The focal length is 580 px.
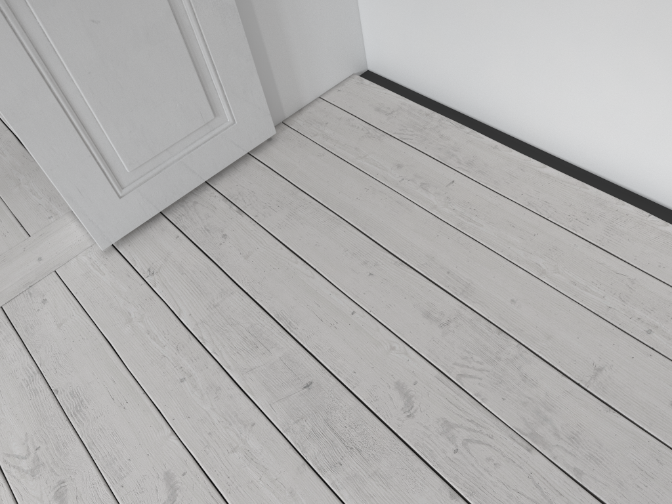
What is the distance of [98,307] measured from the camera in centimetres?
161

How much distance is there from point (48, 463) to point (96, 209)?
0.67 metres

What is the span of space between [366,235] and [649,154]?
0.75 metres

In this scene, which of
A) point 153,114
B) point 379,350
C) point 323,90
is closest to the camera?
point 379,350

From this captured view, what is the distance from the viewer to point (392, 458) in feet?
3.93

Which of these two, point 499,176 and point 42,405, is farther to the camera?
point 499,176

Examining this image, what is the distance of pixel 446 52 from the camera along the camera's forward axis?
179 centimetres

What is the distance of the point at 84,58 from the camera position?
1407 millimetres

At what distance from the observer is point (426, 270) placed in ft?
4.90

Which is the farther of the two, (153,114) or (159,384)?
(153,114)

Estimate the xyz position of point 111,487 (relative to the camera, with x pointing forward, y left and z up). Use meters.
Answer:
(1.26, 0.49, -0.52)

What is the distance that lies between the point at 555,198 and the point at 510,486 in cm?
79

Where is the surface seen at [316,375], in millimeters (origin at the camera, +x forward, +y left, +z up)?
(1353, 45, -292)

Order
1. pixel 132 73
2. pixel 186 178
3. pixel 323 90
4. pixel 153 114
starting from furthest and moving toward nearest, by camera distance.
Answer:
pixel 323 90 > pixel 186 178 > pixel 153 114 > pixel 132 73

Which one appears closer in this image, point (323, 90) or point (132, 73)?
point (132, 73)

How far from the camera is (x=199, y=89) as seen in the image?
1659 mm

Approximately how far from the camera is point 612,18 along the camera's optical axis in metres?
1.32

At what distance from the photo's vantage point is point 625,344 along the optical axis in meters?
1.27

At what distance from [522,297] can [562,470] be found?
408mm

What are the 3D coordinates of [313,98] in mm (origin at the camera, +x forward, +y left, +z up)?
(2059, 80, 537)

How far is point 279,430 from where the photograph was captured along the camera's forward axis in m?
1.29

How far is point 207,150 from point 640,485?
4.60 feet

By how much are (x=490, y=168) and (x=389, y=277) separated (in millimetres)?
478
